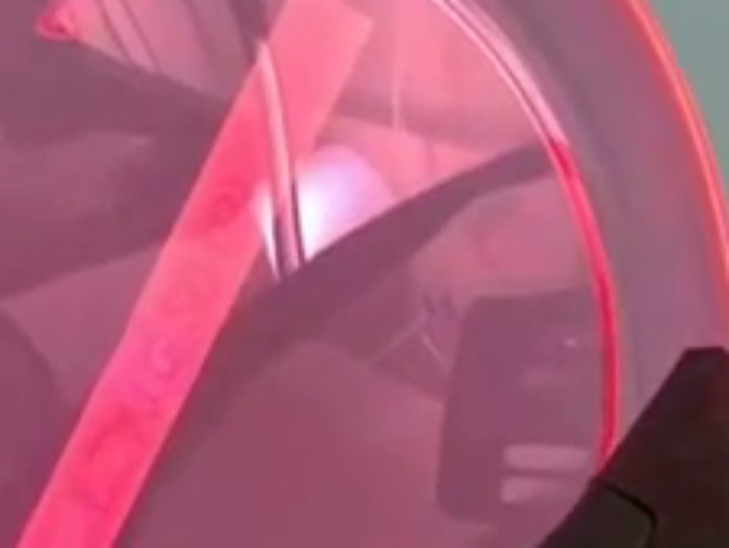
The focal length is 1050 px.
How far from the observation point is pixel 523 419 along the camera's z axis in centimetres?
13.1

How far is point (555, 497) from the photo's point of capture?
0.13 m

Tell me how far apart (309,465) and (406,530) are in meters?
0.01

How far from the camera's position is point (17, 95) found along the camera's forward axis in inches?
6.00

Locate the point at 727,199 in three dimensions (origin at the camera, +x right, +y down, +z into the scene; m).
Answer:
(0.074, -0.015, 0.205)

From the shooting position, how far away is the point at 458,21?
0.444ft

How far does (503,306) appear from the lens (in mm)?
132

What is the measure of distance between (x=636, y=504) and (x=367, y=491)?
7.1cm

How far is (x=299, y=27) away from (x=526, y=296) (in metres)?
0.05

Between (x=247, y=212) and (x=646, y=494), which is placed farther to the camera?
(x=247, y=212)

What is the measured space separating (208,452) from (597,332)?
2.06 inches

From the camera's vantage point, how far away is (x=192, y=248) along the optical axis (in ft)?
0.48

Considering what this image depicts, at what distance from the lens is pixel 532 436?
13.0 centimetres

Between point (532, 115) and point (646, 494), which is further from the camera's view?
point (532, 115)

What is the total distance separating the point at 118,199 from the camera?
0.15 metres

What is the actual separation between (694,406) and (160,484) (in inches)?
3.23

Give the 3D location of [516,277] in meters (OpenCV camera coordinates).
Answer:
(0.019, 0.000, 0.132)

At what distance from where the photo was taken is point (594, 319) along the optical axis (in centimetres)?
12.7

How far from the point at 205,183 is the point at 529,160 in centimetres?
4.3

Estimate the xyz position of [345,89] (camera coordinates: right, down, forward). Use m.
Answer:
(-0.002, -0.024, 0.140)
